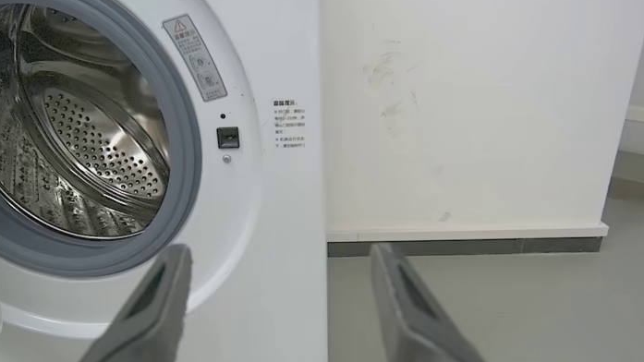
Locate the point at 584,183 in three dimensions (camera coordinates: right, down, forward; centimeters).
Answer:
(60.6, 0.8, 113.1)

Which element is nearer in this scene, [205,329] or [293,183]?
[293,183]

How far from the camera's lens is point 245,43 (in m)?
0.426

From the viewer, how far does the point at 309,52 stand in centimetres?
42.9

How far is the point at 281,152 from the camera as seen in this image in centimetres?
46.1

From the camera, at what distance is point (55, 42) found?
0.809 metres

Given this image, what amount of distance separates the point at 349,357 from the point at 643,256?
0.819 metres

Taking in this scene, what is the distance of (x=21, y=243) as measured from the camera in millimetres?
534

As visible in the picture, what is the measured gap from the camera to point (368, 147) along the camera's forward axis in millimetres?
1087

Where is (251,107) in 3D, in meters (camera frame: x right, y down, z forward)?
(-0.071, -0.072, 0.458)

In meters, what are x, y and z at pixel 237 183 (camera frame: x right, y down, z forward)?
(-0.092, 0.002, 0.492)

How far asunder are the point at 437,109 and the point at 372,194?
238 millimetres

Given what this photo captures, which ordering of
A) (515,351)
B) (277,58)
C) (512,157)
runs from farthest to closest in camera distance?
(512,157) → (515,351) → (277,58)

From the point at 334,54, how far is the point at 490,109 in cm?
36.1

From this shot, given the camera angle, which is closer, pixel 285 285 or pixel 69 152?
pixel 285 285

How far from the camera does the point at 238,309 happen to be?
0.532 metres

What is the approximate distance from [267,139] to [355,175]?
66.8 centimetres

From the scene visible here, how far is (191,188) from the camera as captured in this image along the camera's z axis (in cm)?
49.6

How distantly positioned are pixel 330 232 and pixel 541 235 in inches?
20.02

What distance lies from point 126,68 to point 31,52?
184mm

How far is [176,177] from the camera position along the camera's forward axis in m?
0.489

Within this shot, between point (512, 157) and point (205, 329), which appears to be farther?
point (512, 157)

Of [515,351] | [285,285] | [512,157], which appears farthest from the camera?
[512,157]
